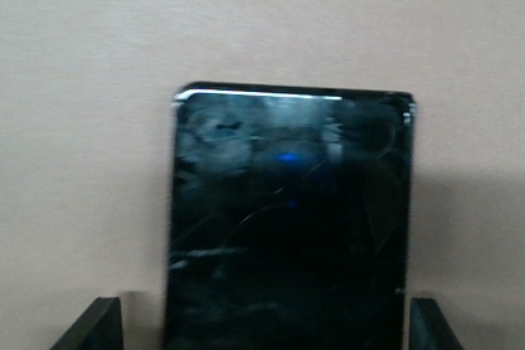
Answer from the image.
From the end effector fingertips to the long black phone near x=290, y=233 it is 3.8 centimetres.
